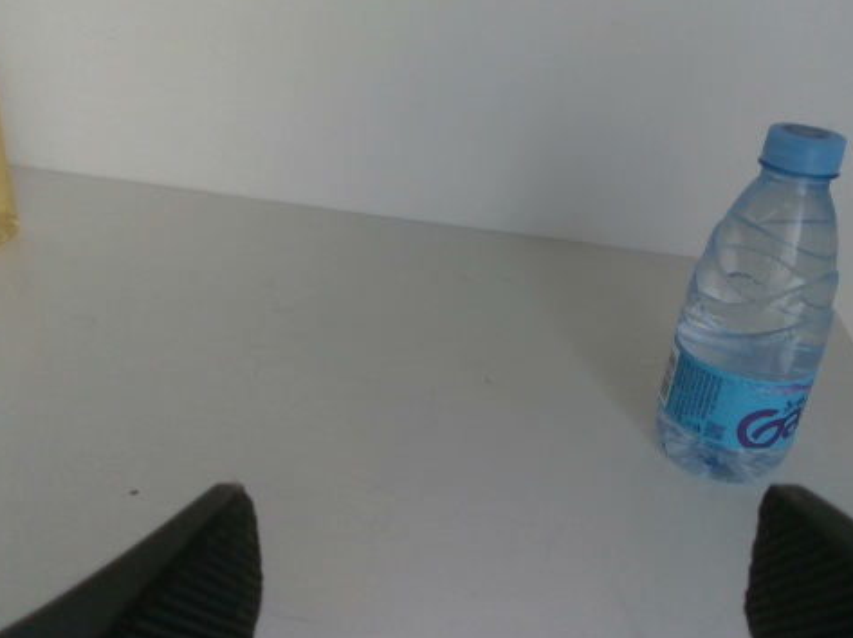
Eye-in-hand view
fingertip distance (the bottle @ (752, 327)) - 260 mm
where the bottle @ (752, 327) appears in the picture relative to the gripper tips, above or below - above
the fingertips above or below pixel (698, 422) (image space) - below
